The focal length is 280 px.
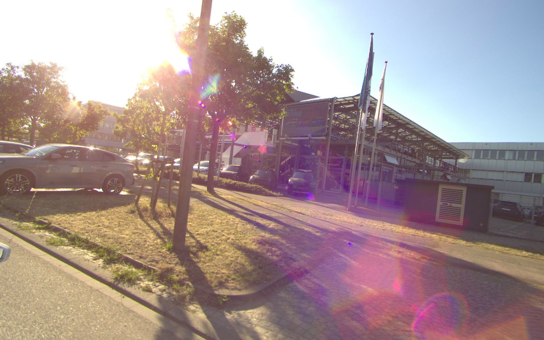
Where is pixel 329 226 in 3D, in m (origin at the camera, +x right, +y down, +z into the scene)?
(1.69, 1.43, 8.45)

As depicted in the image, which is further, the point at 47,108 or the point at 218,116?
the point at 47,108

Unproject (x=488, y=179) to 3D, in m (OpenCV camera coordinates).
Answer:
(39.64, 0.31, 51.44)

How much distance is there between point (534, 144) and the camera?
47.0 metres

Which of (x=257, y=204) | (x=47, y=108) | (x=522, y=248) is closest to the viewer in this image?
(x=522, y=248)

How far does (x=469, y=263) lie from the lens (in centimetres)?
598

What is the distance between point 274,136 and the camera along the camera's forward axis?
86.1 ft

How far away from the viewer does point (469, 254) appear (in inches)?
270

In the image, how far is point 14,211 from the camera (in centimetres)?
602

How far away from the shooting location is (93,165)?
30.7 ft

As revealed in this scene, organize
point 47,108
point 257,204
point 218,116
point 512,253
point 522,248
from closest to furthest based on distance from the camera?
point 512,253, point 522,248, point 257,204, point 218,116, point 47,108

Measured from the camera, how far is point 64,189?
8.69m

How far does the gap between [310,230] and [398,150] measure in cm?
2362

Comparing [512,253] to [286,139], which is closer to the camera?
[512,253]

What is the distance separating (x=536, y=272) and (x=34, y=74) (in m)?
33.6

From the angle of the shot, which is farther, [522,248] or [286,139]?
[286,139]

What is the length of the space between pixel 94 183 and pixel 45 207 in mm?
2863

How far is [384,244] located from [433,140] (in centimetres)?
3777

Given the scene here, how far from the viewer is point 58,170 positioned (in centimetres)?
847

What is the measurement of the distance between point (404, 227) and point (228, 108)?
8189 millimetres

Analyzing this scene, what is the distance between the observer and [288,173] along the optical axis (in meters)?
34.9

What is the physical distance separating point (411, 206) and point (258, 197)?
7.52 m

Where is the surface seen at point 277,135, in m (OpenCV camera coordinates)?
(0.49, -4.43, 30.36)
